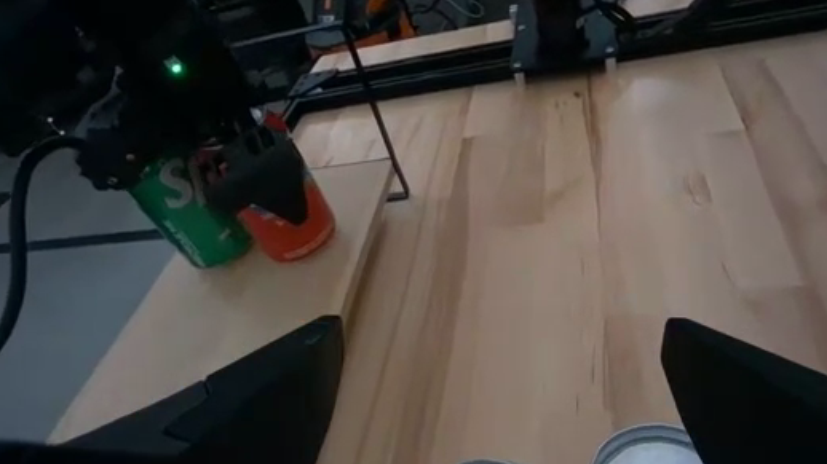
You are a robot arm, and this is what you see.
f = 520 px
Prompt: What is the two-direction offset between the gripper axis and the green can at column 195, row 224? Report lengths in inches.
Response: It's 8.7 in left and 2.4 in down in the gripper's frame.

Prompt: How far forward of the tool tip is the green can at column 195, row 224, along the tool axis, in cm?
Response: Something like 29.2 cm.

